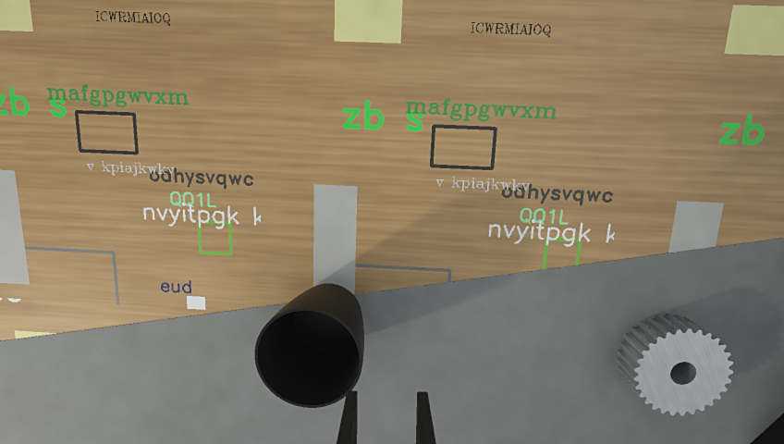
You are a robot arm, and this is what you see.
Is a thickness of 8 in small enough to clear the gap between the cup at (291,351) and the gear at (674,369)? No.
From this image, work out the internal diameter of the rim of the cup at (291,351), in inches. About 2 in.
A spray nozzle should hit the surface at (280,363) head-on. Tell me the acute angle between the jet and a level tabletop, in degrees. About 6 degrees.
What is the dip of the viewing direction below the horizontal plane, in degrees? About 78 degrees.
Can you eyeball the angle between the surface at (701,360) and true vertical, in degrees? About 90 degrees.
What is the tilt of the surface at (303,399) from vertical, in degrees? About 2 degrees.
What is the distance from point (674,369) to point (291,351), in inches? About 8 in.
